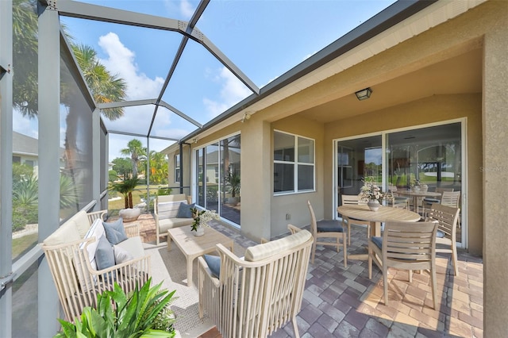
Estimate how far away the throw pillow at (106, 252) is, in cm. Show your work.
Edges: (102, 235), (105, 268)
Physical size ≈ 37.1 cm
Apparent size = √((105 - 102)² + (268 - 235)²) = 33 px
Focal length ≈ 170 px
Distance = focal length × physical size / apparent size = 170 × 37.1 / 33 = 191.1 cm
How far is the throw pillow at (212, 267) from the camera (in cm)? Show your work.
Edges: (207, 254), (218, 278)
Physical size ≈ 26.1 cm
Apparent size = √((218 - 207)² + (278 - 254)²) = 26 px
Distance = focal length × physical size / apparent size = 170 × 26.1 / 26 = 170.7 cm
